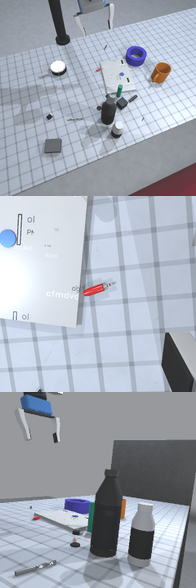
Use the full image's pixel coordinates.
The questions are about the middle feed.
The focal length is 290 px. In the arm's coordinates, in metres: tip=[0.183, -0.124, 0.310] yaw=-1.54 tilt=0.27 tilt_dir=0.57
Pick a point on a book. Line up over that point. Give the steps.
Book: at (37, 252)
Where the gripper would land: (99, 278)
Offset right in the picture ≈ -0.081 m
Offset up in the picture ≈ 0.035 m
Picture right, in the arm's axes = (cos(yaw), sin(yaw)) = (cos(-1.54), sin(-1.54)) = (0.031, -1.000)
Picture up, in the arm's axes = (-sin(yaw), cos(yaw)) = (1.000, 0.031)
Move = offset right · picture right + offset up · picture up = -0.081 · (0.031, -1.000) + 0.035 · (1.000, 0.031) = (0.032, 0.082) m
New position = tip + move = (0.183, -0.124) + (0.032, 0.082) = (0.215, -0.042) m
Length of the move = √(0.032² + 0.082²) = 0.088 m
Lined up to begin with (within 0.02 m)? 0.088 ≥ 0.02, so no
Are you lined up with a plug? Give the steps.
Plug: at (96, 289)
Where the gripper would land: (99, 278)
Offset right in the picture ≈ -0.003 m
Offset up in the picture ≈ -0.013 m
Picture right, in the arm's axes = (cos(yaw), sin(yaw)) = (cos(-1.54), sin(-1.54)) = (0.031, -1.000)
Picture up, in the arm's axes = (-sin(yaw), cos(yaw)) = (1.000, 0.031)
Move = offset right · picture right + offset up · picture up = -0.003 · (0.031, -1.000) + (-0.013) · (1.000, 0.031) = (-0.013, 0.003) m
New position = tip + move = (0.183, -0.124) + (-0.013, 0.003) = (0.170, -0.121) m
Length of the move = √((-0.013)² + 0.003²) = 0.013 m
Lined up (within 0.02 m)? 0.013 < 0.02, so yes
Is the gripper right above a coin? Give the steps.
Coin: at (7, 238)
Where the gripper would land: (99, 278)
Offset right in the picture ≈ -0.119 m
Offset up in the picture ≈ 0.053 m
Picture right, in the arm's axes = (cos(yaw), sin(yaw)) = (cos(-1.54), sin(-1.54)) = (0.031, -1.000)
Picture up, in the arm's axes = (-sin(yaw), cos(yaw)) = (1.000, 0.031)
Move = offset right · picture right + offset up · picture up = -0.119 · (0.031, -1.000) + 0.053 · (1.000, 0.031) = (0.049, 0.121) m
New position = tip + move = (0.183, -0.124) + (0.049, 0.121) = (0.232, -0.003) m
Length of the move = √(0.049² + 0.121²) = 0.131 m
Lined up (within 0.02 m)? 0.131 ≥ 0.02, so no
